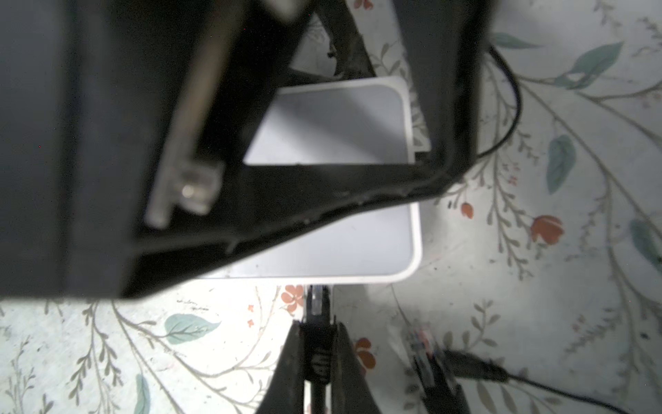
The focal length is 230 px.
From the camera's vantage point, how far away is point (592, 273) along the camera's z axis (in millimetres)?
91

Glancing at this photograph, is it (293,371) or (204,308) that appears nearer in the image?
(293,371)

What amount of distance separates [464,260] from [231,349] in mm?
115

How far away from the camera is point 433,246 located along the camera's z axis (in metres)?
0.102

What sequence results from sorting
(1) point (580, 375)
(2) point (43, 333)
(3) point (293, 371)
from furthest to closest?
(2) point (43, 333) > (1) point (580, 375) > (3) point (293, 371)

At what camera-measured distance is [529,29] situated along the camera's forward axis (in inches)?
4.02

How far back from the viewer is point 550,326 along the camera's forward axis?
0.092 metres

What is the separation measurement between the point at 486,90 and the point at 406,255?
3.28 inches

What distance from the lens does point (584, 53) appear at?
0.321 ft

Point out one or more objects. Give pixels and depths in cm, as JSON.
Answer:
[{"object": "plug", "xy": [476, 366], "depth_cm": 9.1}]

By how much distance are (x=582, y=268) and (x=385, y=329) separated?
0.265ft

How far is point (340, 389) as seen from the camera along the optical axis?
0.062 metres

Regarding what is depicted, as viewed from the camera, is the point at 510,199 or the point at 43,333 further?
the point at 43,333

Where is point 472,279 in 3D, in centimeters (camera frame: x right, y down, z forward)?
(6.5, 3.1, 9.8)

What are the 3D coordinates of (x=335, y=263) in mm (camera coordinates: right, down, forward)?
(5, 19, 77)

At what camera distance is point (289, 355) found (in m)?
0.070

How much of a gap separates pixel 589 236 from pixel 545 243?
0.016 m

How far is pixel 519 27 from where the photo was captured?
0.103 m
